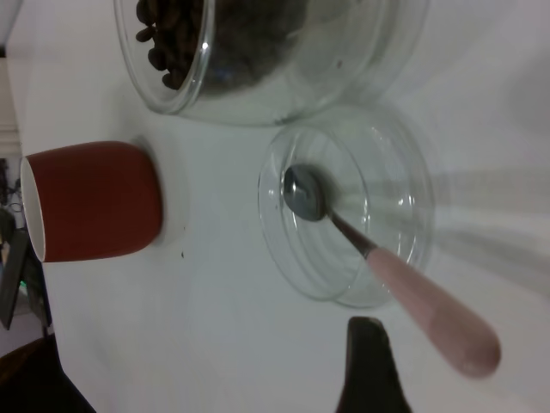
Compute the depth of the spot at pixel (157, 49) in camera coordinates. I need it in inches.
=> 7.5
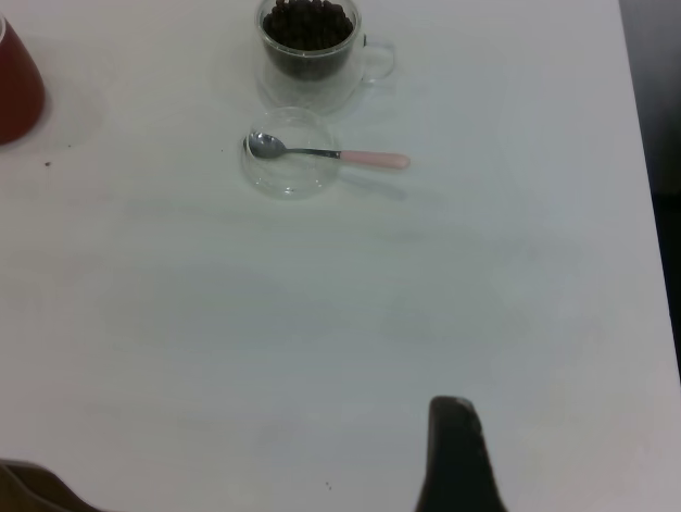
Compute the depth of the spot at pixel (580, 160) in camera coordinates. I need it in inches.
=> 23.7
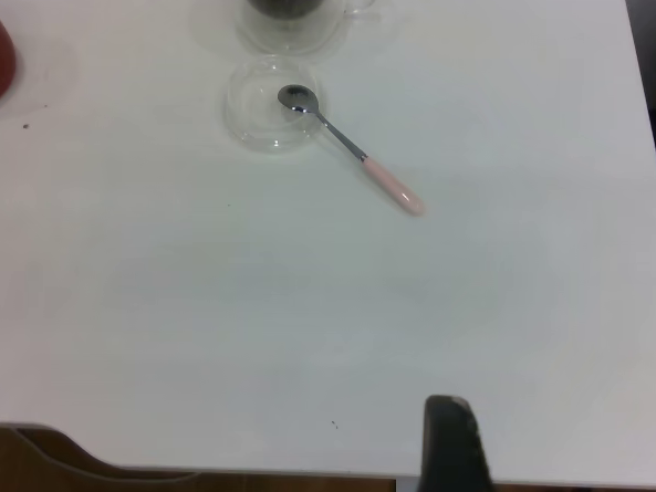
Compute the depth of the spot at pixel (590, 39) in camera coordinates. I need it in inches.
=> 24.0
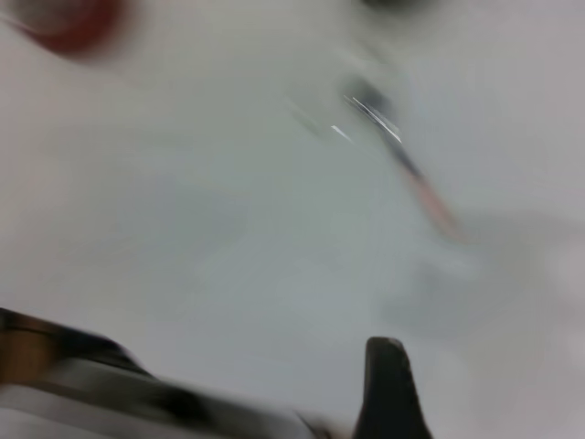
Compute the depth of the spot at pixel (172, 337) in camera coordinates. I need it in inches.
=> 20.2
